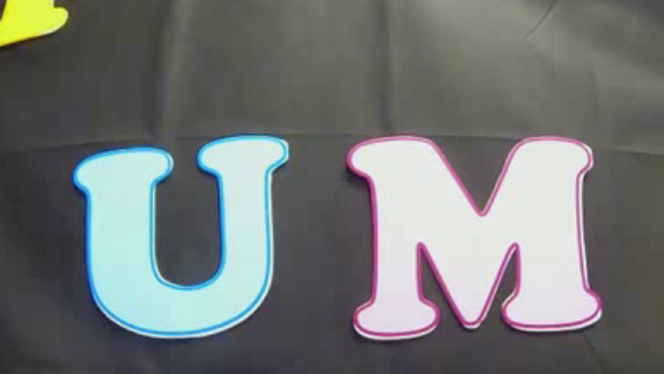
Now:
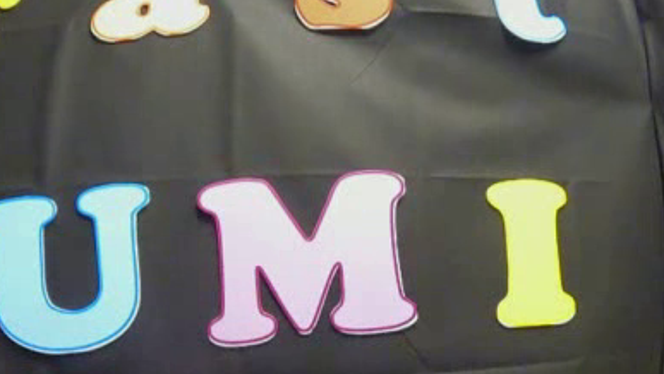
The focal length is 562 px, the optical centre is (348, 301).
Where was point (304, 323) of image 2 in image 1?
[471, 314]
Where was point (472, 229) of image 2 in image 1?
[662, 214]
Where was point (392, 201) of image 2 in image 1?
[577, 175]
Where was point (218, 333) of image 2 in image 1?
[367, 322]
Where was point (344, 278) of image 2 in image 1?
[520, 263]
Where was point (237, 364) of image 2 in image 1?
[385, 361]
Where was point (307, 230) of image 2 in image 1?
[480, 203]
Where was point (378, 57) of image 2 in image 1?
[550, 13]
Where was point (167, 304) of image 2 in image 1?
[305, 283]
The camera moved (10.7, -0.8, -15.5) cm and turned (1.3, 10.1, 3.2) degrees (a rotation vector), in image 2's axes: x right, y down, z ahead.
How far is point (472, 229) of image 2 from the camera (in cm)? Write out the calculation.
Match in image 1: (662, 214)
Lens distortion: too large to triangulate
Estimated depth ≈ 97.4 cm
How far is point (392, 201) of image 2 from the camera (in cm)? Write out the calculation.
Match in image 1: (577, 175)
Lens distortion: too large to triangulate
Estimated depth ≈ 95.6 cm
